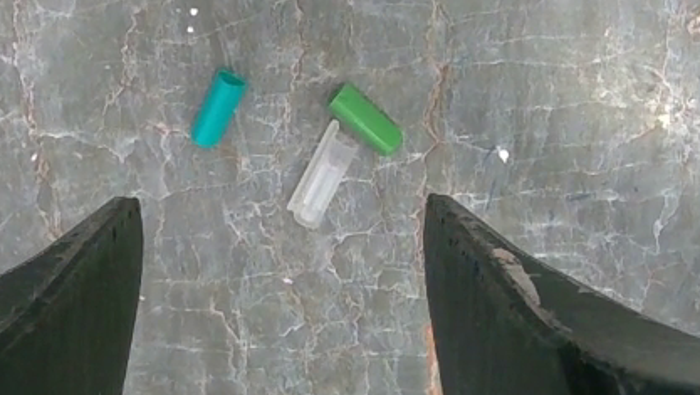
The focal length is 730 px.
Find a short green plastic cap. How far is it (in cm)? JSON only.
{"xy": [366, 118], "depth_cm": 27.6}
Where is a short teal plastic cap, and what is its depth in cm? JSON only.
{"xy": [217, 110], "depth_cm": 28.7}
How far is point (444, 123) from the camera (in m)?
0.280
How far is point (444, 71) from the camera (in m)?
0.274
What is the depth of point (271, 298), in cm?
32.1
